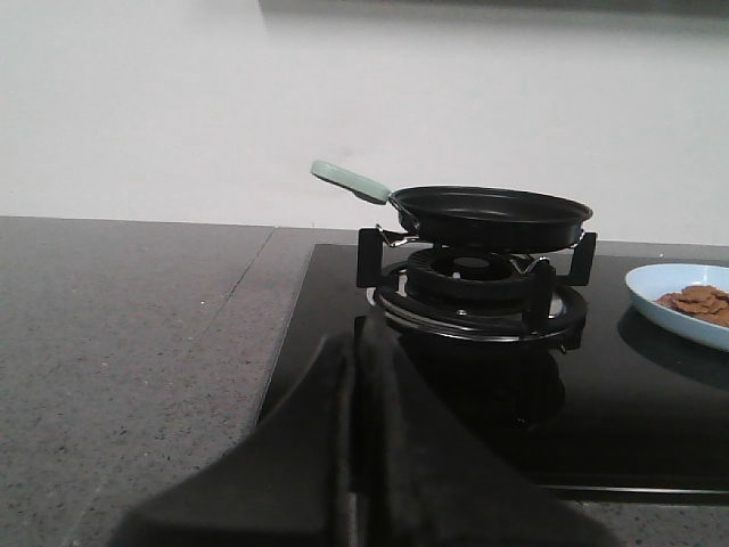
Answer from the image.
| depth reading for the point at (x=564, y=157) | 72.5 centimeters. |
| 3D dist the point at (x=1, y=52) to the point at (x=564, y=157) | 70.5 centimeters. |
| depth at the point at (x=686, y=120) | 71.4 centimeters. |
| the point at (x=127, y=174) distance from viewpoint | 72.2 centimeters. |
